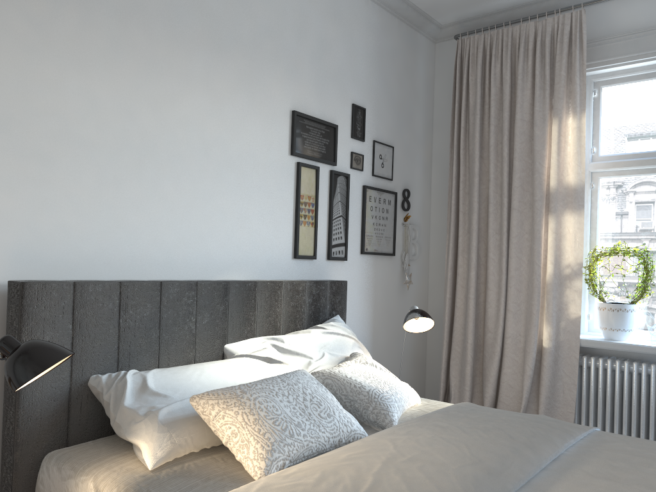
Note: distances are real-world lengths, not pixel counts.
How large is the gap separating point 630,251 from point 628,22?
134cm

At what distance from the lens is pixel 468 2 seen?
3596 millimetres

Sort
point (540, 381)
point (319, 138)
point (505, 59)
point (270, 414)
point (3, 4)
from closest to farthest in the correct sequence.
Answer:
point (270, 414)
point (3, 4)
point (319, 138)
point (540, 381)
point (505, 59)

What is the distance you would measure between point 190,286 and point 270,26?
4.57 ft

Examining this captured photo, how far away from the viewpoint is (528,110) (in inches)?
135

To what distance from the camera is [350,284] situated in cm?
335

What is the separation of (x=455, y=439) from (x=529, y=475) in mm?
226

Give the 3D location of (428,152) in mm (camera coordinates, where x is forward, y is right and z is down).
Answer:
(4043, 714, -742)

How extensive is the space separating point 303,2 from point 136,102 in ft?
4.00

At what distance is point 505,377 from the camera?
3.40 m

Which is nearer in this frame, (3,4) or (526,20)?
(3,4)

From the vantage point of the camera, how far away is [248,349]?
2.42m

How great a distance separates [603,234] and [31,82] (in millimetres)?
3134

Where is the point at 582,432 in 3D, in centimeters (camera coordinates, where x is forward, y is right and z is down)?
(203, 91, 63)

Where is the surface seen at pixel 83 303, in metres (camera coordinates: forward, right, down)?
(1.90, -0.82, 0.16)

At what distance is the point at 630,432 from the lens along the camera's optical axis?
318 centimetres

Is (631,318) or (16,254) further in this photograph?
(631,318)

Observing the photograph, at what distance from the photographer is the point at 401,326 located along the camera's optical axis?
3802 millimetres

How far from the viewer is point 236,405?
169 centimetres

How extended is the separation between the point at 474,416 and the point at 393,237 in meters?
1.80

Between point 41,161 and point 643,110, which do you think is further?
point 643,110

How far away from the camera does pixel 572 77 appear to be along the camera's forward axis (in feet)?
10.8

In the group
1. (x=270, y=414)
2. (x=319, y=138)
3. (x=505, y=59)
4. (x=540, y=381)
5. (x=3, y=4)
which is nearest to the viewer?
(x=270, y=414)
